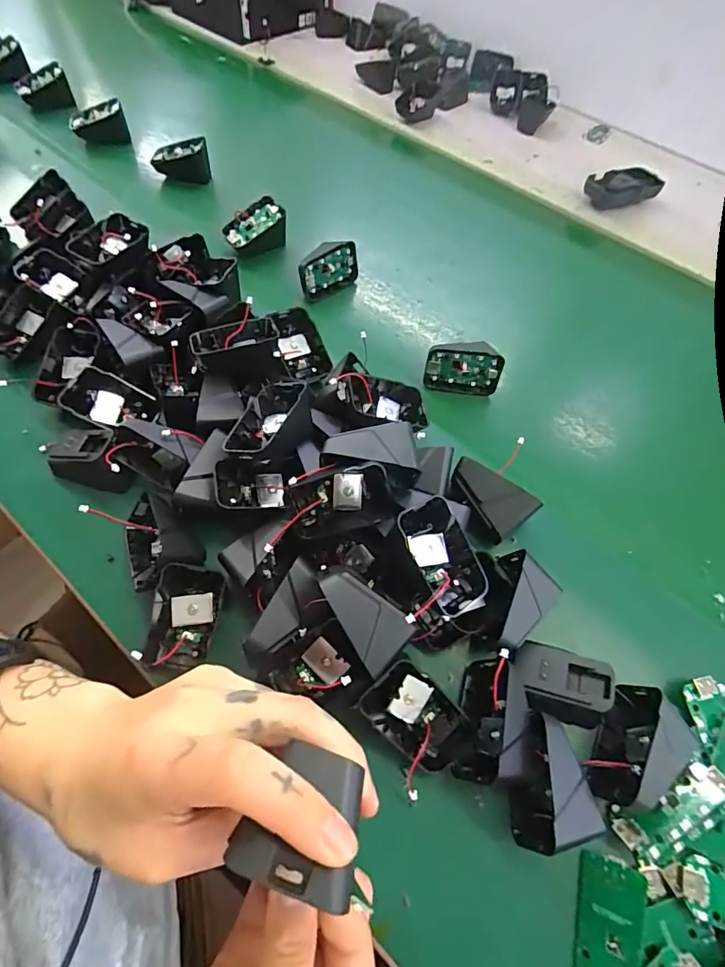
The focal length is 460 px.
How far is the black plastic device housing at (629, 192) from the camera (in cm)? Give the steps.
Opposite edges: (586, 197), (662, 179)
True size: about 10.4 cm
Apparent size = sqrt((662 - 586)^2 + (197 - 179)^2) = 78 px
Depth = focal length * true size / apparent size = 460 * 10.4 / 78 = 61.3 cm
